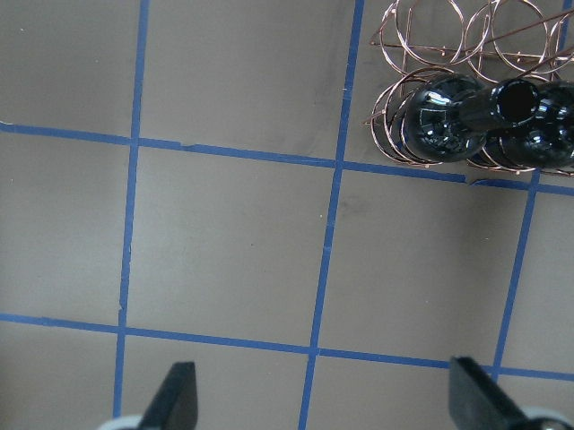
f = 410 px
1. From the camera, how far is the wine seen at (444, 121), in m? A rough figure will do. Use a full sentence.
In this image, the depth of the wine seen at (444, 121) is roughly 0.32 meters.
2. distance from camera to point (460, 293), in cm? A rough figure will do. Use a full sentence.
Seen from the camera, point (460, 293) lies at a depth of 52 centimeters.
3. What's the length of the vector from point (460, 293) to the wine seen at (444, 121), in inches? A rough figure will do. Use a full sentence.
A string stretched from point (460, 293) to the wine seen at (444, 121) would measure 11 inches.
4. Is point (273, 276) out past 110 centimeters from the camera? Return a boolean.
False
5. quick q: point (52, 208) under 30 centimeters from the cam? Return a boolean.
False
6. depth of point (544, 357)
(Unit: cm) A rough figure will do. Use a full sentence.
Point (544, 357) has a depth from the camera of 53 centimeters.
